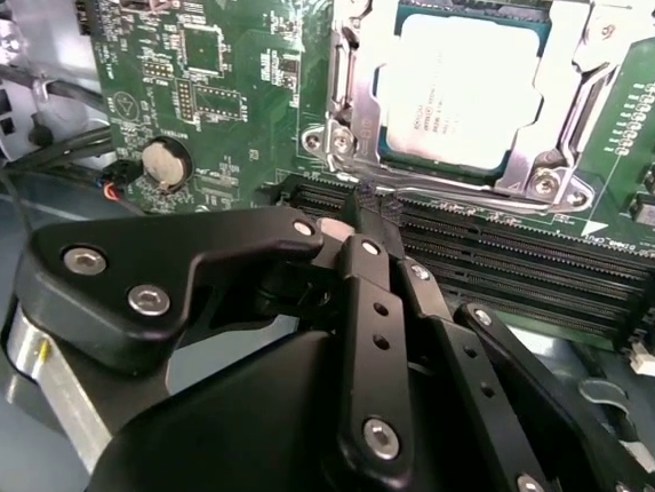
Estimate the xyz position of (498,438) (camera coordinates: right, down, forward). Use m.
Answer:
(0.027, 0.031, 0.071)

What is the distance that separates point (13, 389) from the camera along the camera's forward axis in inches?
3.08

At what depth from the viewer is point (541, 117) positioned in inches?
5.30

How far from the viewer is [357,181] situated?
0.559ft

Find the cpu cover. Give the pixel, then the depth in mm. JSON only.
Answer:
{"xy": [568, 102], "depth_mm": 131}

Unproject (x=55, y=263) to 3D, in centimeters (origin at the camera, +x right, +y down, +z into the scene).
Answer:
(-4.2, 0.3, 6.9)

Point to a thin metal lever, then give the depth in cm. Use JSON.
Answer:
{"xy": [336, 84], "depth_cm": 15.1}

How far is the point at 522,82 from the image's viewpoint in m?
0.130

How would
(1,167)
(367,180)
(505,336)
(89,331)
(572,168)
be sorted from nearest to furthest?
(89,331) → (505,336) → (572,168) → (367,180) → (1,167)

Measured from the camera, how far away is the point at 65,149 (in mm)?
225

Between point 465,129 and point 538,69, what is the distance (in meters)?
0.026

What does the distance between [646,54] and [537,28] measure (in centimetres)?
3.1

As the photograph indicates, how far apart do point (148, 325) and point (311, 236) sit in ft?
0.171

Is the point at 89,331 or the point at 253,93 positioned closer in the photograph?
the point at 89,331

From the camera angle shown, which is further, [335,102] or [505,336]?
[335,102]

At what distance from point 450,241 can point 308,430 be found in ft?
0.398

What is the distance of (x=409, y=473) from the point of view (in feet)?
0.197

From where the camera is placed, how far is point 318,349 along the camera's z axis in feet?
0.277

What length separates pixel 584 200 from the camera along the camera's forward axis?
150mm
